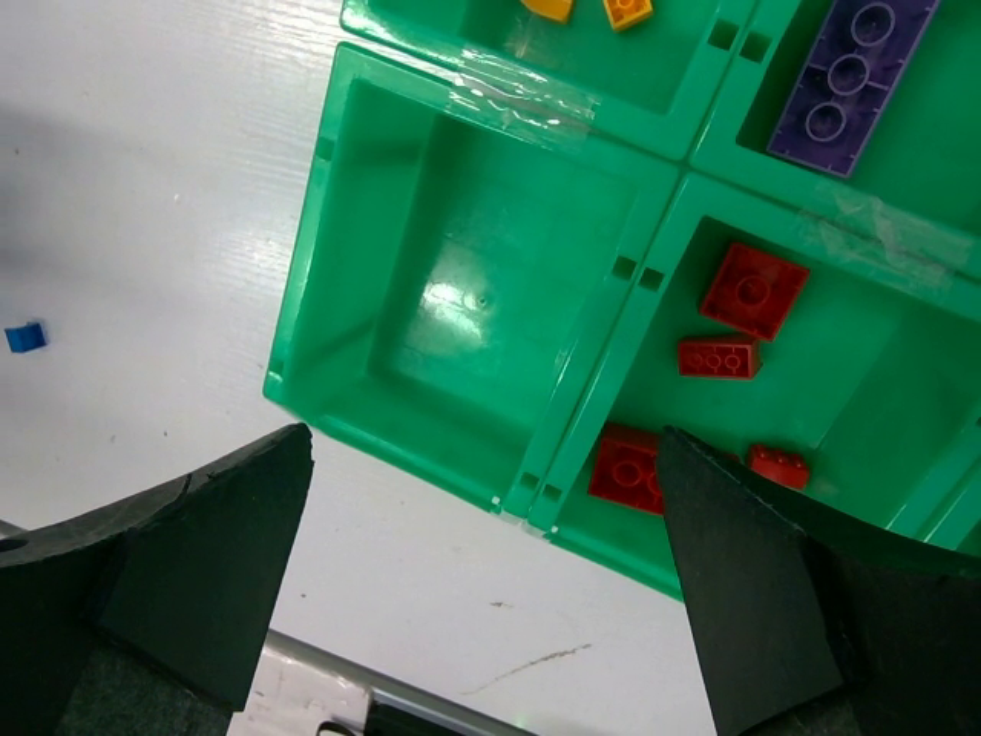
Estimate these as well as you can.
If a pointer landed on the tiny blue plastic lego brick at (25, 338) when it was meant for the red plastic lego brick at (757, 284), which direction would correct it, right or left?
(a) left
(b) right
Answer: b
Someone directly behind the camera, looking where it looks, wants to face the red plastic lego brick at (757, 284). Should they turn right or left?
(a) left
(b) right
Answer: b
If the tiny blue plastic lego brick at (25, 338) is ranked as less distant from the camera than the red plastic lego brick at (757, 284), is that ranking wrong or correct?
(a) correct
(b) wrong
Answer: b
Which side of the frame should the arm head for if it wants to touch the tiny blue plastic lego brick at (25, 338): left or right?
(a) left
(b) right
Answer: a
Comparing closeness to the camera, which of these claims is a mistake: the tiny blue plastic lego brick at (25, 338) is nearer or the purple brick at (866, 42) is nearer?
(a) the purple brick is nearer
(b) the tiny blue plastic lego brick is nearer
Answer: b
